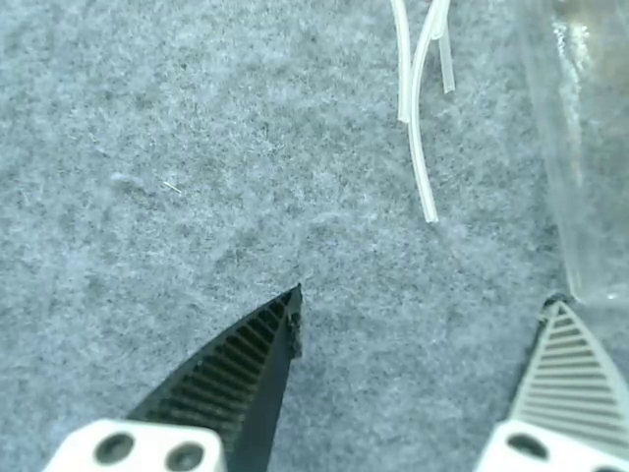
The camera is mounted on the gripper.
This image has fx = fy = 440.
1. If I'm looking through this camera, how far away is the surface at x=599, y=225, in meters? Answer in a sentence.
That's 0.128 metres.
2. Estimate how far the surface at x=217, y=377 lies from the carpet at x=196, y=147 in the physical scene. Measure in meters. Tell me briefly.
About 0.077 metres.
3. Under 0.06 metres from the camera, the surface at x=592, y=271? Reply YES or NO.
NO
